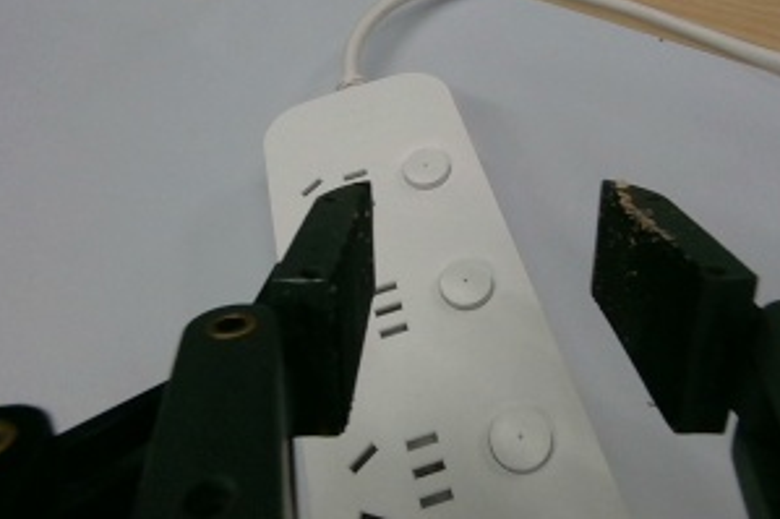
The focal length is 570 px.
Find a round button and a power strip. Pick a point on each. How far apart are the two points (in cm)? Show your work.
Round button: at (523, 434), depth ≈ 12.8 cm
Power strip: at (468, 442), depth ≈ 13.0 cm
Gap in the image plane ≈ 1.3 cm
Depth gap = 13.0 - 12.8 = 0.2 cm
Total distance = √(gap in the image plane² + depth gap²) = √(1.3² + 0.2²) = 1.3 cm
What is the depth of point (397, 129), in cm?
18.8
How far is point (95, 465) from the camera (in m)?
0.062
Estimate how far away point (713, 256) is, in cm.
7.3
